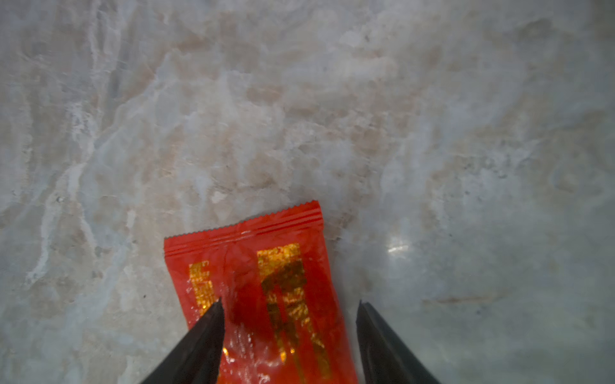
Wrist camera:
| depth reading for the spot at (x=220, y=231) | 10.9cm |
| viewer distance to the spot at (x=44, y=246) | 13.2cm |
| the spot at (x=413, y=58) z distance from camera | 8.5cm |
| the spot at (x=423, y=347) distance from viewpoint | 10.2cm |
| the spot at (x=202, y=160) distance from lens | 10.6cm |
